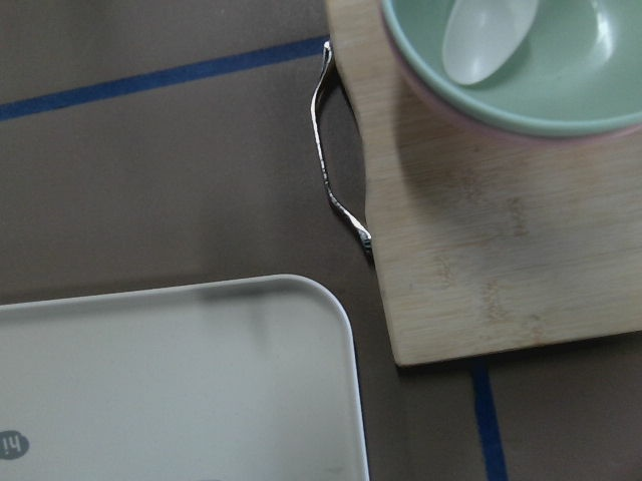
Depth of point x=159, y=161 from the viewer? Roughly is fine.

10 inches.

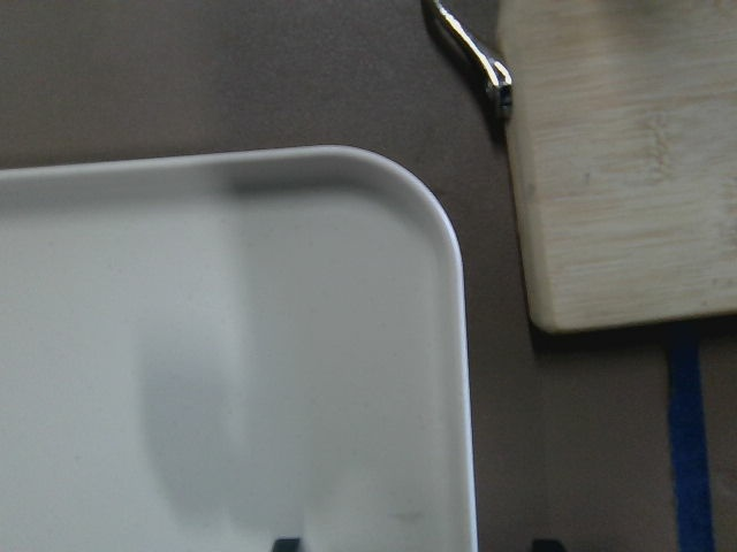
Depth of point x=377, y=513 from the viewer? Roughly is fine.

6 inches.

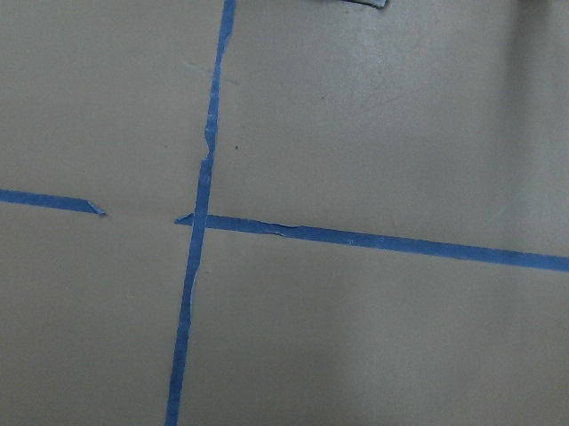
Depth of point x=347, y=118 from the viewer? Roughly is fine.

12 inches.

